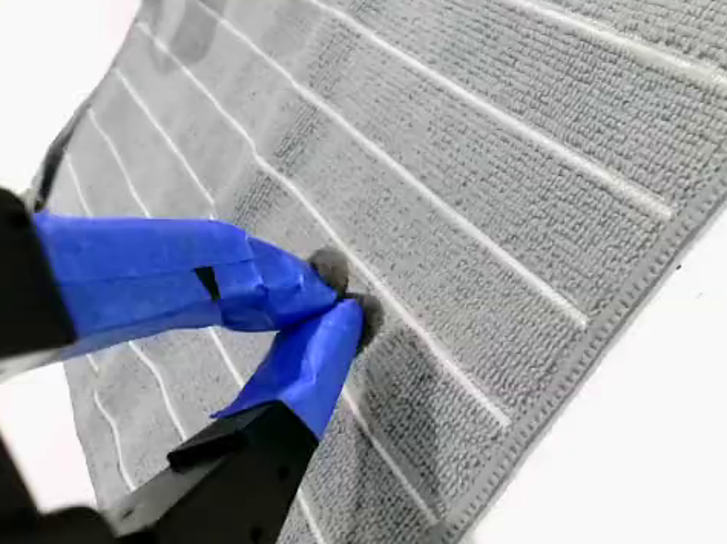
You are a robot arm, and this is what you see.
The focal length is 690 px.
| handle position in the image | Not visible. |
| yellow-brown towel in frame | No. |
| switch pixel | No switch in view. |
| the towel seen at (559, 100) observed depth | 14.4 cm. |
